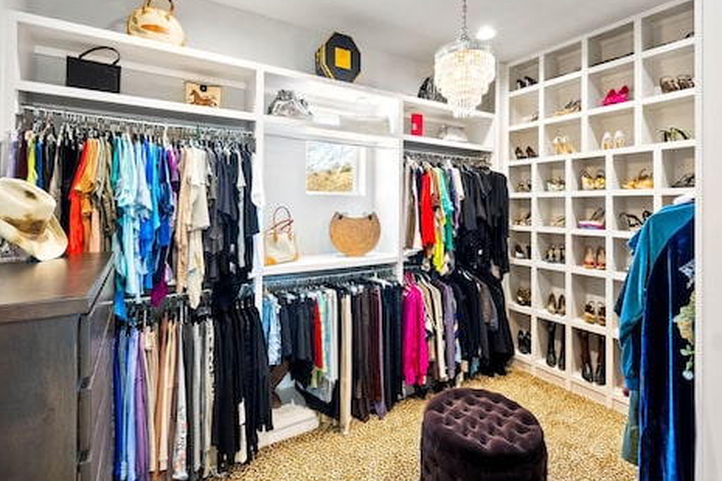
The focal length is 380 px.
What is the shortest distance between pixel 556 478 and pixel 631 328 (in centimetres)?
115

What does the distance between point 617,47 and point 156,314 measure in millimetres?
3721

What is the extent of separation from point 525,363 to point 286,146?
2.75 m

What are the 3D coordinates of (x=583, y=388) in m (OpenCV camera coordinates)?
(1.68, 1.11, 3.02)

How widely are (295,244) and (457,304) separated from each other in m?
1.34

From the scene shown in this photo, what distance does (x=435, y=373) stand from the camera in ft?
9.64

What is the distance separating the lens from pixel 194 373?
201 cm

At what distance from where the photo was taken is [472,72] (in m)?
1.84

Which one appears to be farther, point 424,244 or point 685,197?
point 424,244

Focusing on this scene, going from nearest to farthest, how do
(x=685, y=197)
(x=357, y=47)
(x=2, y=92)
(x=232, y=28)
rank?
(x=685, y=197) < (x=2, y=92) < (x=232, y=28) < (x=357, y=47)

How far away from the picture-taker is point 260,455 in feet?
7.51

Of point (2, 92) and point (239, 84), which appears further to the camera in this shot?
point (239, 84)

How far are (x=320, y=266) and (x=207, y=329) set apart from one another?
2.56 ft

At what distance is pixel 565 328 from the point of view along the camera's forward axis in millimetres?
3100

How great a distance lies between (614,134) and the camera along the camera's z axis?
9.36ft

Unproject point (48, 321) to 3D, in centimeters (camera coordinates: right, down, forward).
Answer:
(-58, 15, 71)

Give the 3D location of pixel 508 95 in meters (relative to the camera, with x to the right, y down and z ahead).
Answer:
(1.33, -1.33, 3.37)

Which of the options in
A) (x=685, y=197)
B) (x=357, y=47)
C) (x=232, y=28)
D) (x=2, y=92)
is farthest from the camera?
(x=357, y=47)

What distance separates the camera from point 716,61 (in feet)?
3.11

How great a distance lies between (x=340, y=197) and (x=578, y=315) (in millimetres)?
2107

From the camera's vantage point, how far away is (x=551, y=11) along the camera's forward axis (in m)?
2.47

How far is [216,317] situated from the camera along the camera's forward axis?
2.14 metres

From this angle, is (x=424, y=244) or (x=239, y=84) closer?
(x=239, y=84)
